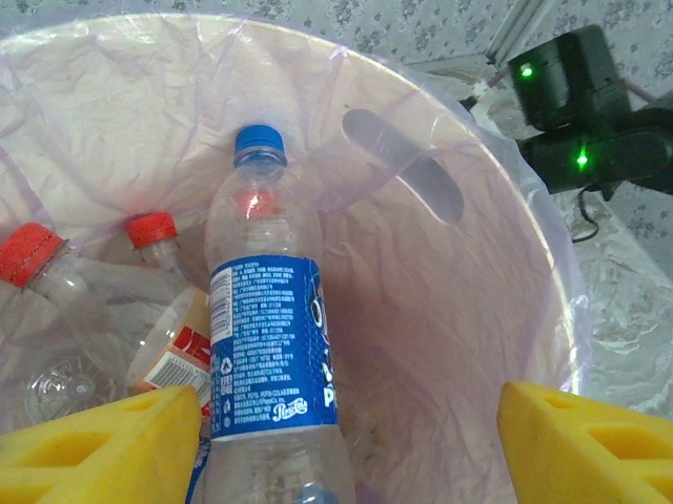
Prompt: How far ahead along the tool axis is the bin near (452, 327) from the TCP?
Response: 4.9 inches

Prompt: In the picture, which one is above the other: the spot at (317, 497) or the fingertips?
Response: the fingertips

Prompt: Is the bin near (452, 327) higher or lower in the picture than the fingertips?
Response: higher

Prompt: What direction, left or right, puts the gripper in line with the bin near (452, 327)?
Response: right

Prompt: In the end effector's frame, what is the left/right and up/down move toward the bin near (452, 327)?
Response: 2.4 inches to the right; 2.6 inches down

